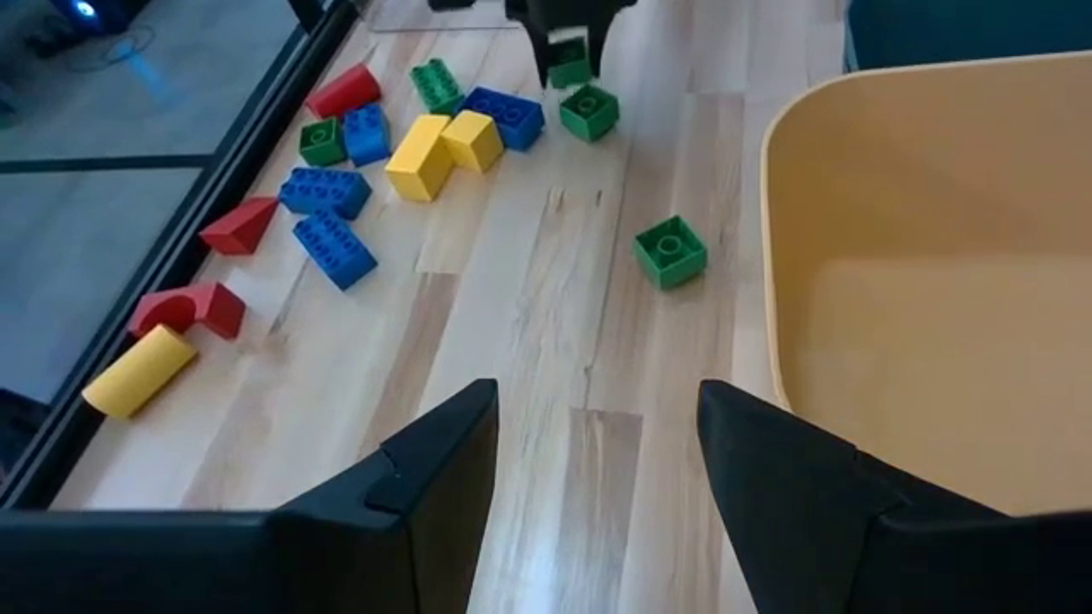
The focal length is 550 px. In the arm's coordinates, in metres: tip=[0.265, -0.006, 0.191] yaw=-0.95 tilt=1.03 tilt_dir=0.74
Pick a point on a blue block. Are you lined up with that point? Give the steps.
Blue block: at (335, 248)
Going straight down, the gripper lands at: (653, 597)
Offset right in the picture ≈ -0.192 m
Offset up in the picture ≈ 0.218 m
Picture right, in the arm's axes = (cos(yaw), sin(yaw)) = (cos(-0.95), sin(-0.95)) = (0.582, -0.813)
Picture up, in the arm's axes = (-sin(yaw), cos(yaw)) = (0.813, 0.582)
Move = offset right * picture right + offset up * picture up = -0.192 * (0.582, -0.813) + 0.218 * (0.813, 0.582) = (0.065, 0.283) m
Target = tip + move = (0.265, -0.006) + (0.065, 0.283) = (0.330, 0.277) m
Distance to move = sqrt(0.065^2 + 0.283^2) = 0.290 m
Lined up (within 0.02 m)? 0.290 >= 0.02, so no
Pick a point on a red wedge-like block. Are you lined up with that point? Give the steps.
Red wedge-like block: at (232, 232)
Going straight down, the gripper lands at: (653, 597)
Offset right in the picture ≈ -0.281 m
Offset up in the picture ≈ 0.248 m
Picture right, in the arm's axes = (cos(yaw), sin(yaw)) = (cos(-0.95), sin(-0.95)) = (0.582, -0.813)
Picture up, in the arm's axes = (-sin(yaw), cos(yaw)) = (0.813, 0.582)
Move = offset right * picture right + offset up * picture up = -0.281 * (0.582, -0.813) + 0.248 * (0.813, 0.582) = (0.038, 0.373) m
Target = tip + move = (0.265, -0.006) + (0.038, 0.373) = (0.303, 0.367) m
Distance to move = sqrt(0.038^2 + 0.373^2) = 0.375 m
Lined up (within 0.02 m)? 0.375 >= 0.02, so no
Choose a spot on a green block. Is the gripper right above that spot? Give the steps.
Green block: at (669, 249)
Going straight down, the gripper lands at: (653, 597)
Offset right in the picture ≈ 0.031 m
Offset up in the picture ≈ 0.181 m
Picture right, in the arm's axes = (cos(yaw), sin(yaw)) = (cos(-0.95), sin(-0.95)) = (0.582, -0.813)
Picture up, in the arm's axes = (-sin(yaw), cos(yaw)) = (0.813, 0.582)
Move = offset right * picture right + offset up * picture up = 0.031 * (0.582, -0.813) + 0.181 * (0.813, 0.582) = (0.165, 0.080) m
Target = tip + move = (0.265, -0.006) + (0.165, 0.080) = (0.430, 0.074) m
Distance to move = sqrt(0.165^2 + 0.080^2) = 0.183 m
Lined up (within 0.02 m)? 0.183 >= 0.02, so no
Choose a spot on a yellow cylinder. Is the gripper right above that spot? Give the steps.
Yellow cylinder: at (133, 377)
Going straight down, the gripper lands at: (653, 597)
Offset right in the picture ≈ -0.315 m
Offset up in the picture ≈ 0.132 m
Picture right, in the arm's axes = (cos(yaw), sin(yaw)) = (cos(-0.95), sin(-0.95)) = (0.582, -0.813)
Picture up, in the arm's axes = (-sin(yaw), cos(yaw)) = (0.813, 0.582)
Move = offset right * picture right + offset up * picture up = -0.315 * (0.582, -0.813) + 0.132 * (0.813, 0.582) = (-0.076, 0.333) m
Target = tip + move = (0.265, -0.006) + (-0.076, 0.333) = (0.189, 0.327) m
Distance to move = sqrt((-0.076)^2 + 0.333^2) = 0.342 m
Lined up (within 0.02 m)? 0.342 >= 0.02, so no
